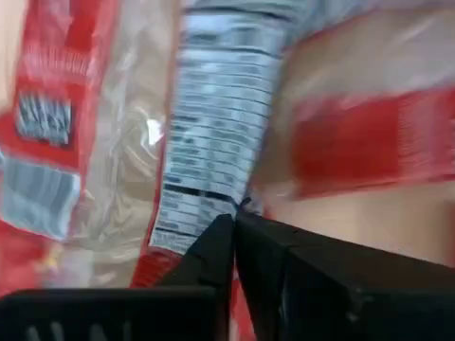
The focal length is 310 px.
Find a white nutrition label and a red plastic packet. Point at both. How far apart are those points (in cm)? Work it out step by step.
White nutrition label: pixel (233, 39), depth ≈ 12.4 cm
Red plastic packet: pixel (33, 143), depth ≈ 15.7 cm
Offset in the image plane ≈ 10.7 cm
Depth offset = 15.7 - 12.4 = 3.3 cm
Straight-line distance = sqrt(offset in the image plane^2 + depth offset^2) = sqrt(10.7^2 + 3.3^2) = 11.2 cm
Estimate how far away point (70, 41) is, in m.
0.148
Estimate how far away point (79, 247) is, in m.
0.162
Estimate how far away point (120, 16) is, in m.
0.146
